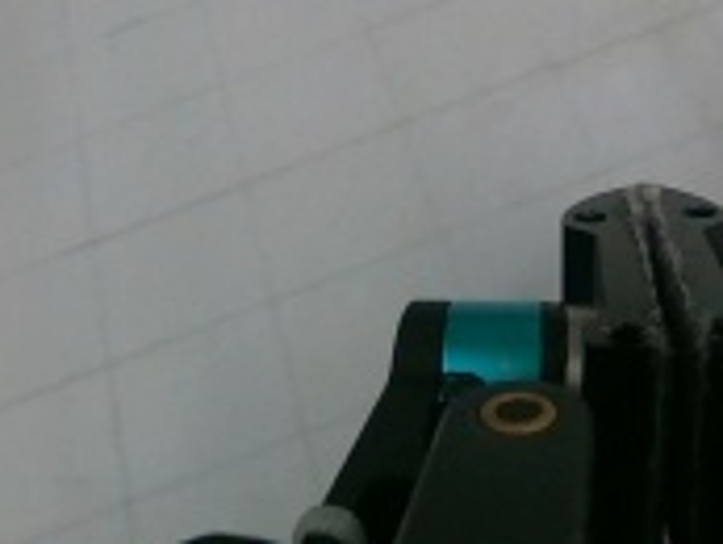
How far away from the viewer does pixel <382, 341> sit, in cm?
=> It's 12.1 cm away.
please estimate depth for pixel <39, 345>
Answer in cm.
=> Depth: 13.7 cm.
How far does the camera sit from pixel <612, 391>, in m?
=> That's 0.070 m.
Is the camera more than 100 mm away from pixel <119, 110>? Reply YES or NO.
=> YES
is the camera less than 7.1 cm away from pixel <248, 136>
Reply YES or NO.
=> NO
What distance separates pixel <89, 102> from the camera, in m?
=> The depth is 0.156 m.
